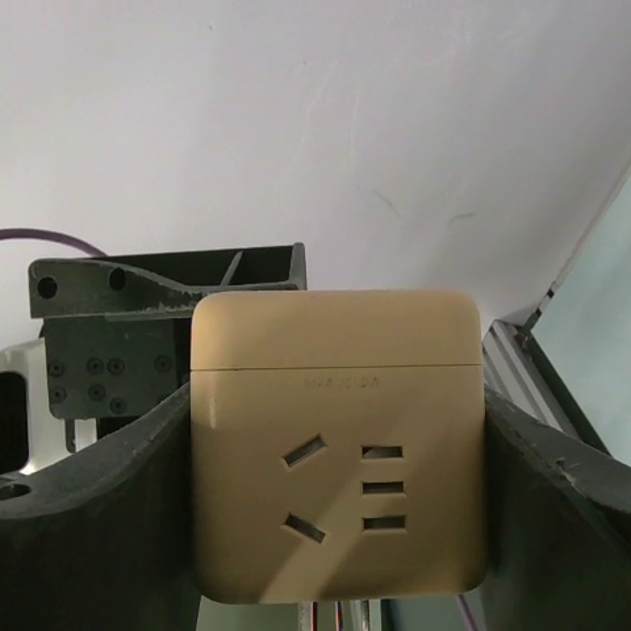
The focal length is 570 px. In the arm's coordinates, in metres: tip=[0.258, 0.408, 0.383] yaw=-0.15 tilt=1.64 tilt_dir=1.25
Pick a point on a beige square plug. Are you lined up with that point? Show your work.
Beige square plug: at (338, 373)
Going straight down, the gripper lands: right of the image
Offset right in the image ≈ 0.032 m (measured parallel to the ground, though from here the point appears left of the landing spot)
Offset up in the image ≈ -0.031 m
Image right, in the arm's axes = (cos(yaw), sin(yaw)) = (cos(-0.15), sin(-0.15)) = (0.989, -0.149)
Image up, in the arm's axes = (-sin(yaw), cos(yaw)) = (0.149, 0.989)
Move = offset right × image right + offset up × image up = 0.032 × (0.989, -0.149) + (-0.031) × (0.149, 0.989) = (0.027, -0.035) m
Goal = tip + move = (0.258, 0.408) + (0.027, -0.035) = (0.285, 0.373) m
Distance to move = √(0.027² + (-0.035)²) = 0.044 m
Lined up (within 0.02 m)? 0.044 ≥ 0.02, so no
